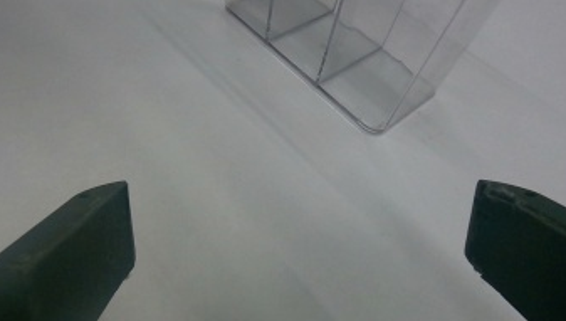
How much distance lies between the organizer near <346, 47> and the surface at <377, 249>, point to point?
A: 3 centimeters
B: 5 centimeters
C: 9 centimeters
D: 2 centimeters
C

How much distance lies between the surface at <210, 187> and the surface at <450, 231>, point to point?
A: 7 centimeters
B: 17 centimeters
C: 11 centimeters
C

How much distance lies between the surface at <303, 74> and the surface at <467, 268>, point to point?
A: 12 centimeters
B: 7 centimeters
A

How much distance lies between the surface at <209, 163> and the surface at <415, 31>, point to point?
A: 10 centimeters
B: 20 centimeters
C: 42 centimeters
A

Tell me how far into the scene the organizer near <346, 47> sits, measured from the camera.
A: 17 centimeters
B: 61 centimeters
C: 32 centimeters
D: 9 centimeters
A

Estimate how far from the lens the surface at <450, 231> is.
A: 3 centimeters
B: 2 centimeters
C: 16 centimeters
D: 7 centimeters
C

